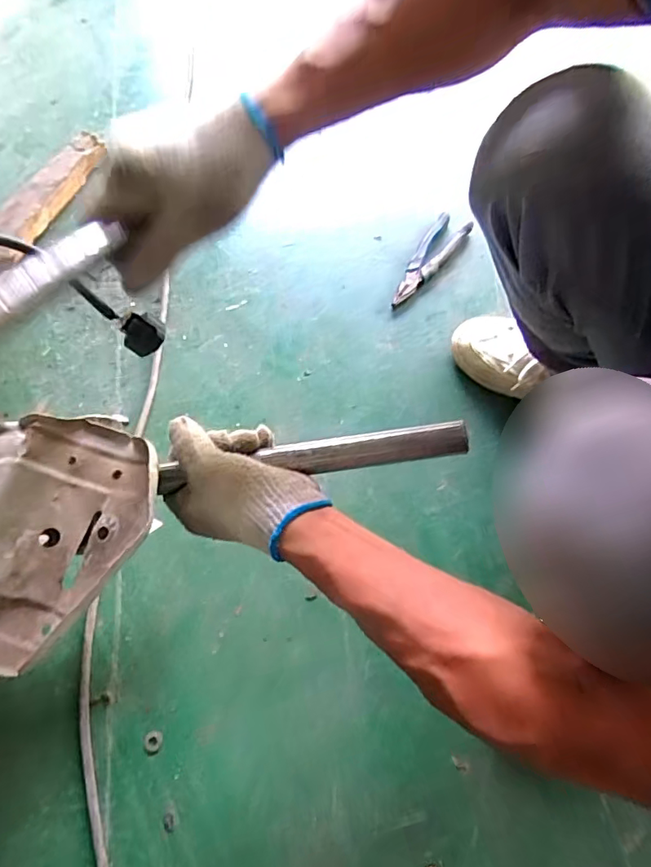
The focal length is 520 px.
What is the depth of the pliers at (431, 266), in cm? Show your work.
Edges: (468, 221), (395, 309)
Real size parallel to the image plane ≈ 17.7 cm
Size in pixels = sqrt((468 - 395)^2 + (309 - 221)^2) = 114 px
Depth = focal length * real size / size in pixels = 520 * 17.7 / 114 = 80.7 cm
